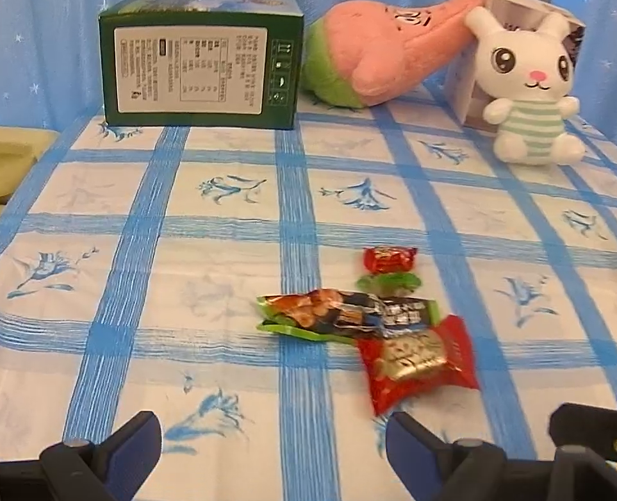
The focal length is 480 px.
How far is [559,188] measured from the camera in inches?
19.54

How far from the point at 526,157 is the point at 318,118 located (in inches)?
9.54

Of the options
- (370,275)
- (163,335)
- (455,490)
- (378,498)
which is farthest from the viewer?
(370,275)

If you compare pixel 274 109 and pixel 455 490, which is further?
pixel 274 109

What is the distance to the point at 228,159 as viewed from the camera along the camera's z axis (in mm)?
438

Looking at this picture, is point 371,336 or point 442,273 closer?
point 371,336

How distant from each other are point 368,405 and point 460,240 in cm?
18.7

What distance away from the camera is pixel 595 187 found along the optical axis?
20.61 inches

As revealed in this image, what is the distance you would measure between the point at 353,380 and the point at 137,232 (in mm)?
193

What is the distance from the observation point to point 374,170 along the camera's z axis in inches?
17.94

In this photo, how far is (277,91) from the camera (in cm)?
47.5

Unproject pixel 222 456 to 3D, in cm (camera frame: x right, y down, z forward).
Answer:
(-4.3, 10.2, 22.1)

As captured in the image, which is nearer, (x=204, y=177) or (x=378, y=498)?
(x=378, y=498)

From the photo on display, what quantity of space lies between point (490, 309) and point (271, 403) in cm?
17.8

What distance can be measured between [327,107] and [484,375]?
1.281 ft

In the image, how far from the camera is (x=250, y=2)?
1.538 feet

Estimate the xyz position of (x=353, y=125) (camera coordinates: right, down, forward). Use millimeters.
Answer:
(52, -143, 534)

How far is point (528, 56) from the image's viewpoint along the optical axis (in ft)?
1.51

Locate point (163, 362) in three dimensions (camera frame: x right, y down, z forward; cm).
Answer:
(-8.3, 6.3, 25.9)

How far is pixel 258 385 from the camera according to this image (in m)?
0.26

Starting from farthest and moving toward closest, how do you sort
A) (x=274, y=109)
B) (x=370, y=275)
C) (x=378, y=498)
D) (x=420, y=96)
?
(x=420, y=96)
(x=274, y=109)
(x=370, y=275)
(x=378, y=498)

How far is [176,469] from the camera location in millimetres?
211

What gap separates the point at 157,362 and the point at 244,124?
306 mm
